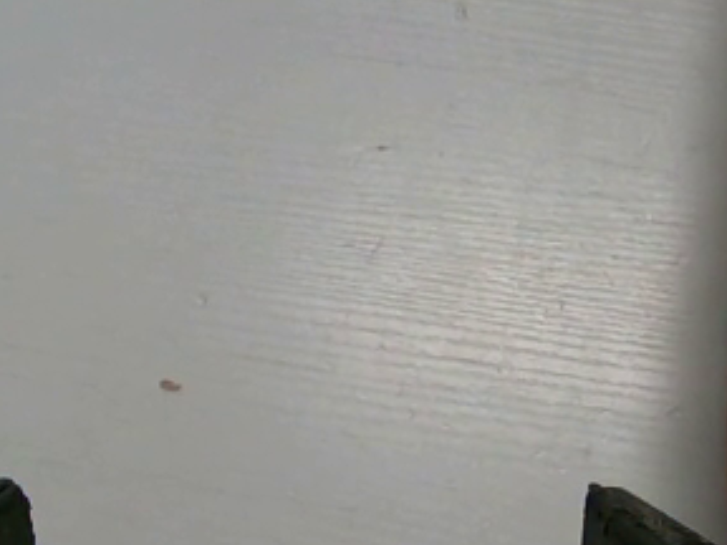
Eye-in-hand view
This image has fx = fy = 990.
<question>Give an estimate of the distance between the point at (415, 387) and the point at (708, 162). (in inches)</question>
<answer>4.5 inches</answer>
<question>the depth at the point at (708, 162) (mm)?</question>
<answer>313 millimeters</answer>
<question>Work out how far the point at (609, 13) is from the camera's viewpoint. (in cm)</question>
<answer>32.7 centimeters</answer>
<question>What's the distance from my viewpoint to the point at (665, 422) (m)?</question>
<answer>0.296 meters</answer>
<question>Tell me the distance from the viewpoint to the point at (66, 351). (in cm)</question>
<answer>31.8 centimeters</answer>
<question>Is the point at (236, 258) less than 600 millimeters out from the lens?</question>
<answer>Yes</answer>
